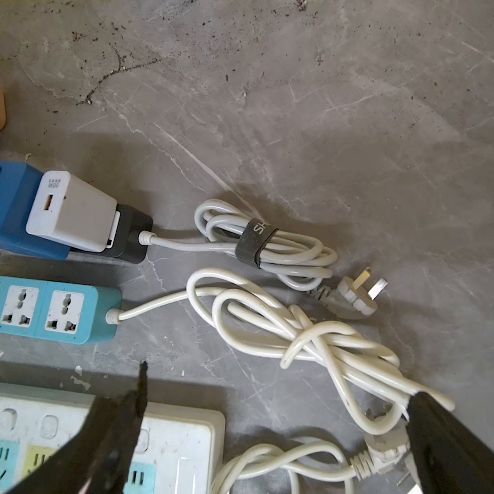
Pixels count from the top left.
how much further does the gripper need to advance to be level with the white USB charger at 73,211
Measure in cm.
14.8 cm
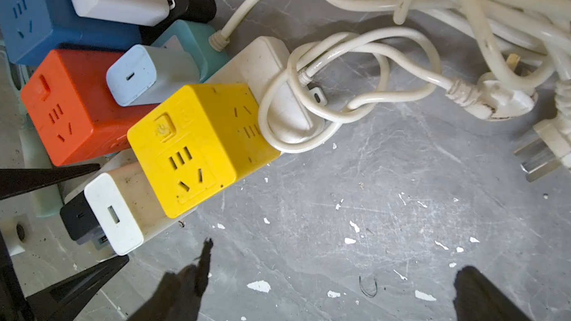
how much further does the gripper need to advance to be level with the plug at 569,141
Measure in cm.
7.2 cm
